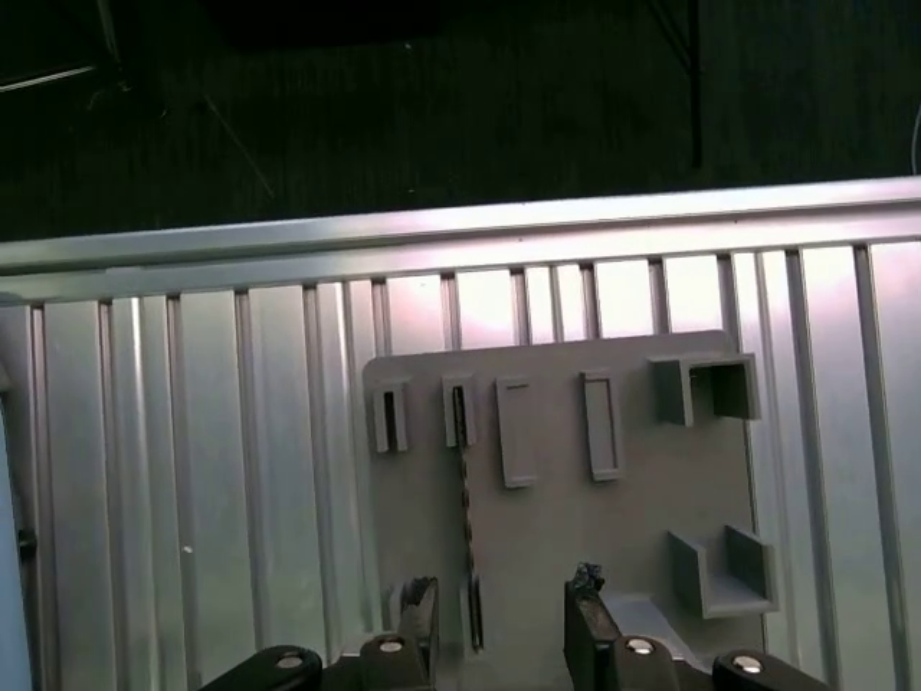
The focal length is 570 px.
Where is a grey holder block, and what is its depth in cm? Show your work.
Location: (740, 590)
Edges: (673, 576), (773, 567)
Size in the image = sqrt((773 - 673)^2 + (576 - 567)^2) = 100 px
Real size ≈ 4.9 cm
Distance = focal length * real size / size in the image = 570 * 4.9 / 100 = 27.9 cm
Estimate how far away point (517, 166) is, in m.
1.117
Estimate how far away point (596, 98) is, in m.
1.126
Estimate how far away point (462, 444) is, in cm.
29.7
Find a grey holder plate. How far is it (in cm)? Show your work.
Location: (580, 471)
Edges: (376, 530), (751, 500)
Size in the image = sqrt((751 - 376)^2 + (530 - 500)^2) = 376 px
Real size ≈ 20.8 cm
Distance = focal length * real size / size in the image = 570 * 20.8 / 376 = 31.5 cm
